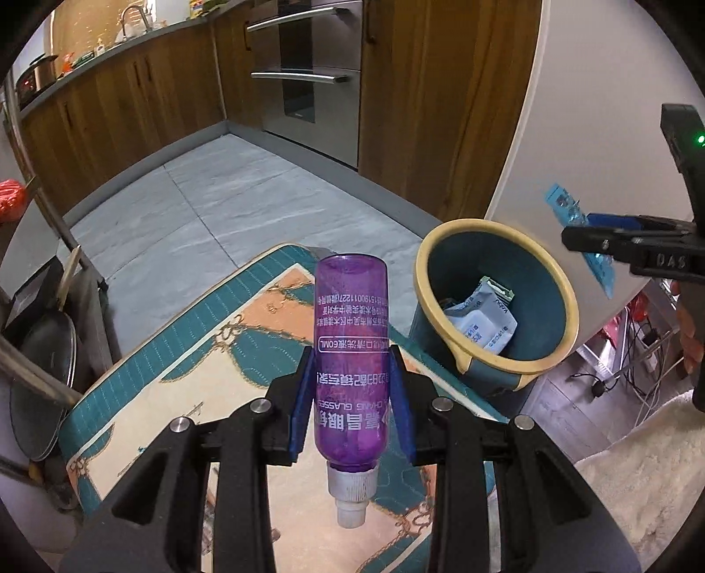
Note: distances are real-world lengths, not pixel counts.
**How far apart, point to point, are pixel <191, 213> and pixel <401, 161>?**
73.6 cm

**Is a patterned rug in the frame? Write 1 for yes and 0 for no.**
1

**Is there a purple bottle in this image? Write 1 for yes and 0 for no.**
1

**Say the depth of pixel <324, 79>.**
56.2 cm

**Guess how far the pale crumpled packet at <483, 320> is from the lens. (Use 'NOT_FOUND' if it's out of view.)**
44.5 cm

